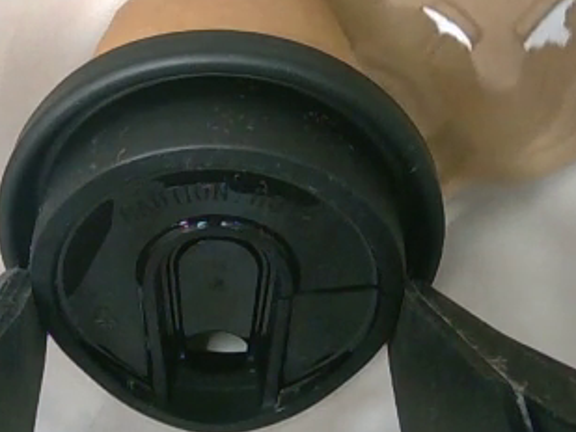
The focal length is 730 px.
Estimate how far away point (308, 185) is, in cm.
12.3
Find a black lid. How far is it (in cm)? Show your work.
Position in the image: (219, 209)
Edge pixels: (76, 73), (364, 360)
Apparent span = √((364 − 76)² + (360 − 73)²) = 407 px
True span ≈ 7.9 cm
Distance from the camera = focal length × true span ÷ apparent span = 730 × 7.9 ÷ 407 = 14.2 cm
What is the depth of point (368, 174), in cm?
13.0
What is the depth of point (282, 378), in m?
0.153
